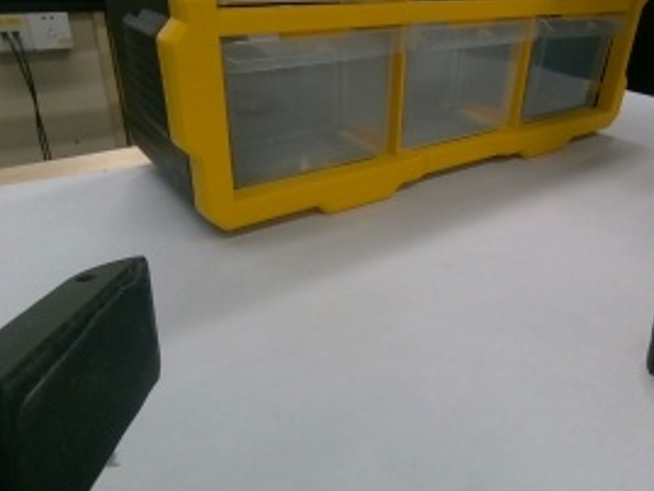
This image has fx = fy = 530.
The actual distance between the cabinet at (188, 108) and the point at (290, 288) is close to 0.099 meters.
Between the point at (290, 288) and the point at (149, 139), the one lying at greater depth is the point at (149, 139).
The cabinet at (188, 108) lies at roughly 0.253 meters from the camera.
